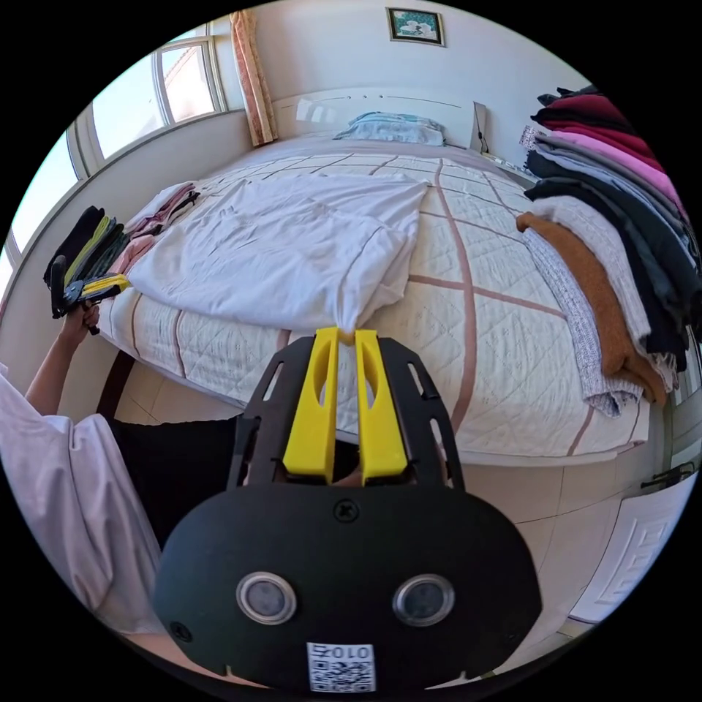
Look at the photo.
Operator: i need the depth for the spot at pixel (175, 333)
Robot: 22.7 centimetres
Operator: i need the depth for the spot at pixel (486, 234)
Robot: 26.6 centimetres
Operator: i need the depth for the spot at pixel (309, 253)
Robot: 22.0 centimetres
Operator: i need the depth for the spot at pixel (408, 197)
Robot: 32.9 centimetres
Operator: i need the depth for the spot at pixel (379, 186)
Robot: 36.7 centimetres
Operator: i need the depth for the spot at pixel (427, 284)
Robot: 20.9 centimetres
